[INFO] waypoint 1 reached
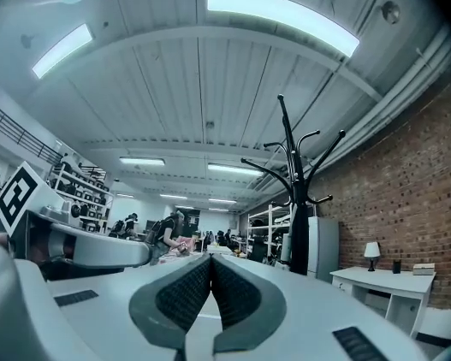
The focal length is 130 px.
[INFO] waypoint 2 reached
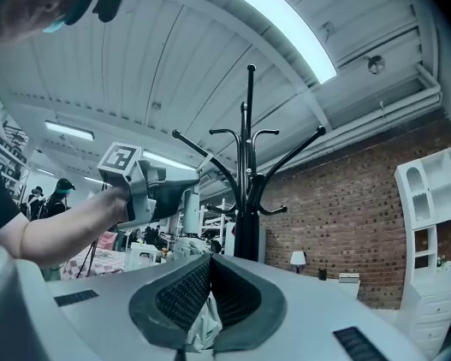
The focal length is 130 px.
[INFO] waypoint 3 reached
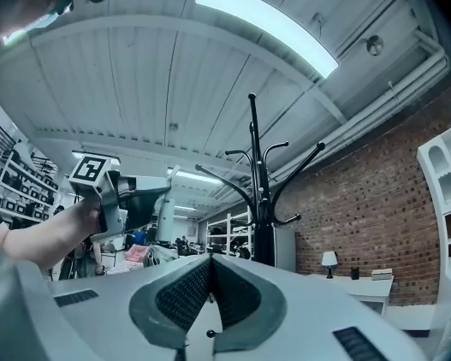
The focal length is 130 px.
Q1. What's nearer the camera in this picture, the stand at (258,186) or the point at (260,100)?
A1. The stand at (258,186)

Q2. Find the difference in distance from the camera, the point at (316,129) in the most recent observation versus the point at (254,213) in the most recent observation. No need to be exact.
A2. 5 feet

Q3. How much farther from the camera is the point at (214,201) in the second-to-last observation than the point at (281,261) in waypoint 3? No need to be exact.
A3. 8 feet

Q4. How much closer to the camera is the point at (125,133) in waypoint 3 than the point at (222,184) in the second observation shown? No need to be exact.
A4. 5 feet

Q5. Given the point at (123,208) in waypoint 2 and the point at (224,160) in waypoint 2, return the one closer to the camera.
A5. The point at (123,208) in waypoint 2

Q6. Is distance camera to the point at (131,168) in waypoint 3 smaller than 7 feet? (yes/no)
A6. No

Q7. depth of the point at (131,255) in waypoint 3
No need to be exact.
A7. 10 feet

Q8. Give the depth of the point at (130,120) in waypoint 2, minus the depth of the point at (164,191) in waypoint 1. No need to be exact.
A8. -8 feet

